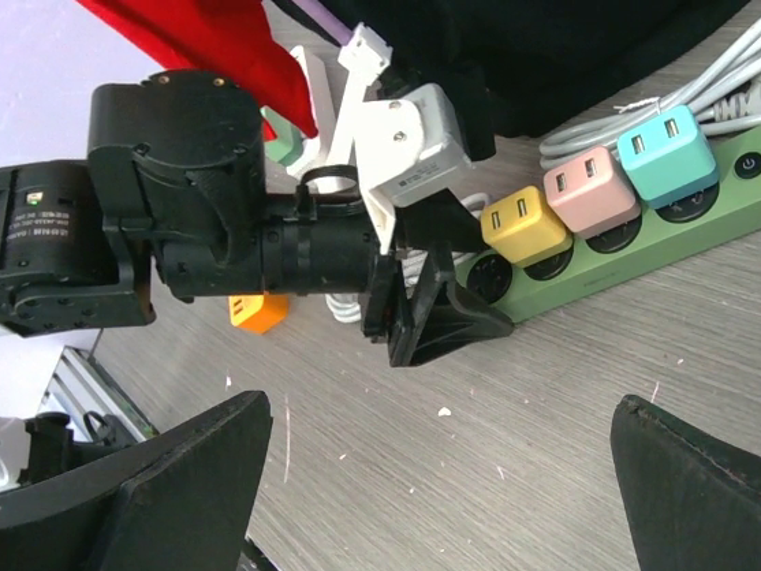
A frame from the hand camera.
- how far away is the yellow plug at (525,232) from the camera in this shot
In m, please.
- ~0.345 m
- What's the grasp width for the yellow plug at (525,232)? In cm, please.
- ~4.1 cm
